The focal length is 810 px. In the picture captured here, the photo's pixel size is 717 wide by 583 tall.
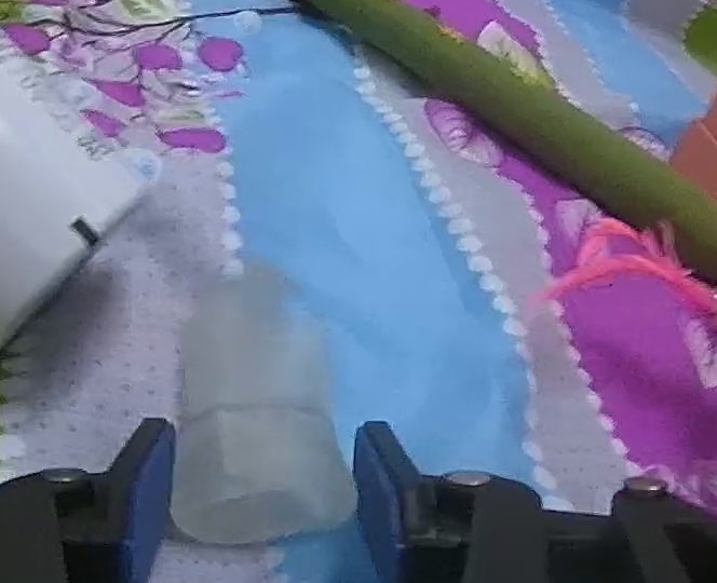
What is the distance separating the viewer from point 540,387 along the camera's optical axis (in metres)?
0.22

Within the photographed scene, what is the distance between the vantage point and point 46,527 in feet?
0.28

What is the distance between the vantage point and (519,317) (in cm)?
23.5

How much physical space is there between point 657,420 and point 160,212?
159 millimetres

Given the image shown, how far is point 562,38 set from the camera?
1.446 ft

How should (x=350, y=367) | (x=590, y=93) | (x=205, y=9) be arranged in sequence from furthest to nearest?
(x=590, y=93) → (x=205, y=9) → (x=350, y=367)

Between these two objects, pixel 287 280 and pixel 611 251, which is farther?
pixel 611 251

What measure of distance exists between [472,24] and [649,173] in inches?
5.71

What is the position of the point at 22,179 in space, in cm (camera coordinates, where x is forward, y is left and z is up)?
(14.5, 6.4, 2.1)

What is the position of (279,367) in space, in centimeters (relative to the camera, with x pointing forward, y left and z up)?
(16.2, 1.6, -1.5)

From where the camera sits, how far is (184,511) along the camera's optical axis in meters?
0.15

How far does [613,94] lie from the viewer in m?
0.41

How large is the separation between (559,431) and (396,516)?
112 millimetres

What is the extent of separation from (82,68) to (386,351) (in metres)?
0.15

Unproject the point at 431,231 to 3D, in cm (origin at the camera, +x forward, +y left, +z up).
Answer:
(25.2, -2.3, 1.9)

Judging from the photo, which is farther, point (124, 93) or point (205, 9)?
point (205, 9)

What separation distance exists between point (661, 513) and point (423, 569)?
32 mm

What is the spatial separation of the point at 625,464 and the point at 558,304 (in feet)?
0.20

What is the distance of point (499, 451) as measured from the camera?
0.626 feet

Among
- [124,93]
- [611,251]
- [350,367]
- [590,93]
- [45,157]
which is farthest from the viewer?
[590,93]

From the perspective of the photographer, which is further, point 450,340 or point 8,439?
point 450,340

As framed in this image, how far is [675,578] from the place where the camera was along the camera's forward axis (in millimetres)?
77

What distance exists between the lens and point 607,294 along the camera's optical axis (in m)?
0.27
